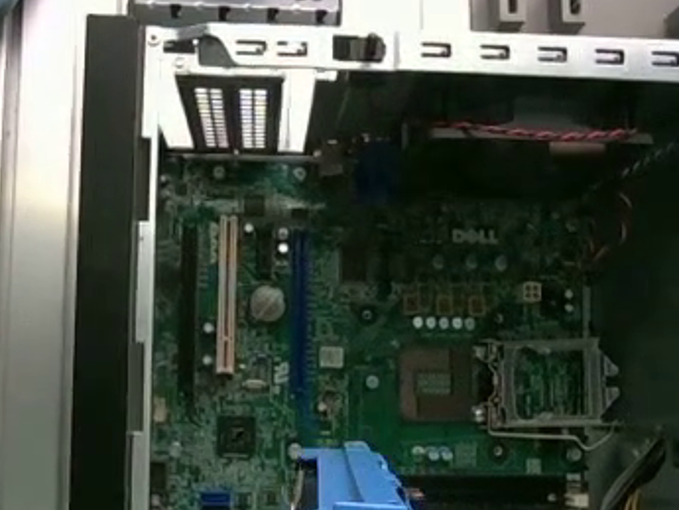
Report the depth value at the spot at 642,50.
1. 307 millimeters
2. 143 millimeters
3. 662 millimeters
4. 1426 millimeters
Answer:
1
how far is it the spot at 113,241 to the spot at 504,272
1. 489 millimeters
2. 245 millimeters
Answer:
2
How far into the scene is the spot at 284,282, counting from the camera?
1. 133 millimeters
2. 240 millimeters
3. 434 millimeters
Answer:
3
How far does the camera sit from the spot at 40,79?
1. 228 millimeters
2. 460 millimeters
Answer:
2
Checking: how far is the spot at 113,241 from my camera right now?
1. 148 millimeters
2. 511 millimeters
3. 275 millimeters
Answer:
3
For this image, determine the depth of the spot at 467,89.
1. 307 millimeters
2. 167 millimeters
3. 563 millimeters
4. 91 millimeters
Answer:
1
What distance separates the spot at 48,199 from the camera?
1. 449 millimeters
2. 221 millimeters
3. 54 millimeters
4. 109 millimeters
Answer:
1
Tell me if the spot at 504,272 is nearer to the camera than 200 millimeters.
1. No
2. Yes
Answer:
1
